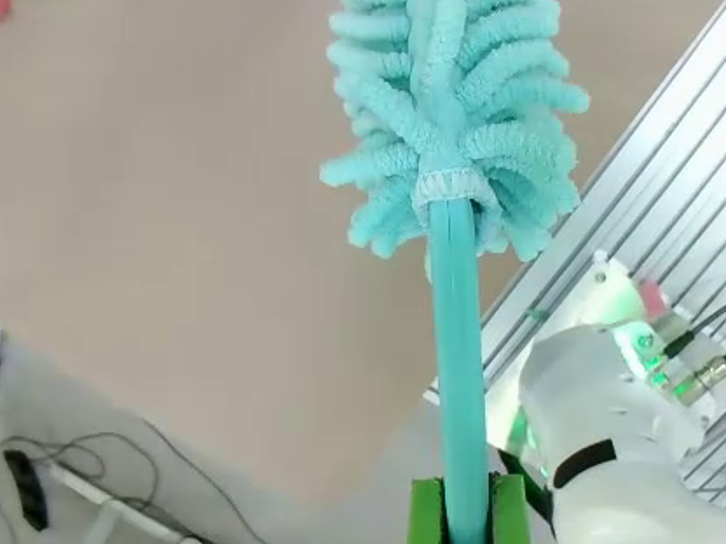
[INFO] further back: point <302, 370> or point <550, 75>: point <302, 370>
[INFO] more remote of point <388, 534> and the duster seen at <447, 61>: point <388, 534>
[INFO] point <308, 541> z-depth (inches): 70.8
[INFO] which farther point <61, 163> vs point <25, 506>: point <25, 506>
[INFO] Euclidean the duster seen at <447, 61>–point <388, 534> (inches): 70.7
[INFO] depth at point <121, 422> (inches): 68.5
